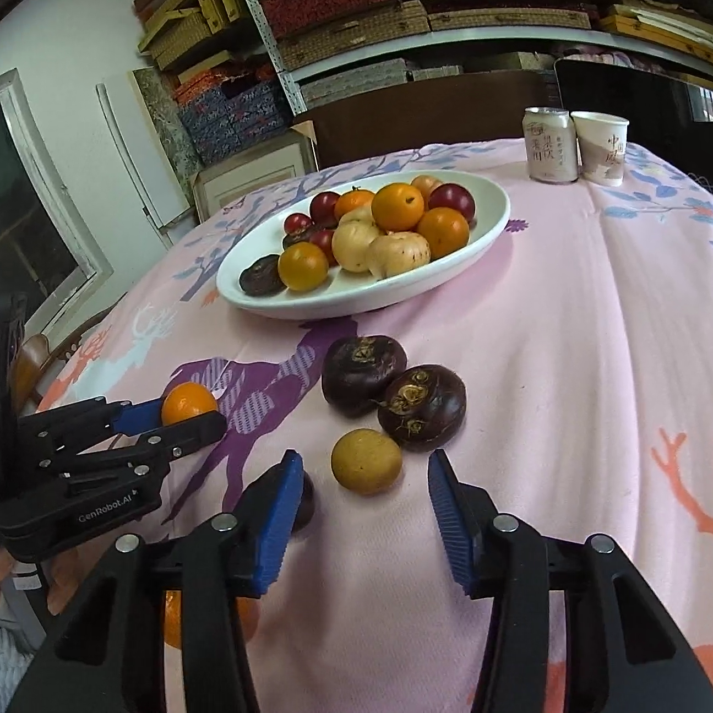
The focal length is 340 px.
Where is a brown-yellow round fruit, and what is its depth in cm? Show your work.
Position in the image: (365, 458)
Opposite edges: (334, 447), (398, 476)
Size in pixels = sqrt((398 - 334)^2 + (476 - 447)^2) = 70 px
Real size ≈ 2.8 cm
Depth = focal length * real size / size in pixels = 340 * 2.8 / 70 = 13.6 cm
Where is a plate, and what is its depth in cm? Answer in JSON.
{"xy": [347, 294], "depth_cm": 17.9}
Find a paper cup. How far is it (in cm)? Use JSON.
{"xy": [601, 135], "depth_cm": 23.0}
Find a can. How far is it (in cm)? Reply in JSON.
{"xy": [549, 130], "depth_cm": 25.9}
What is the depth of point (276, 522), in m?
0.08
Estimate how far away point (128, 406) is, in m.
0.18
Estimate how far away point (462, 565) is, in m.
0.07
